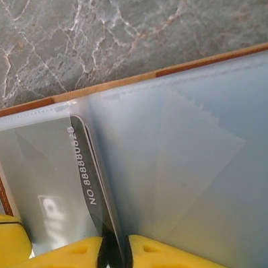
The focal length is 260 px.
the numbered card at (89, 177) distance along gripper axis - 0.6 cm
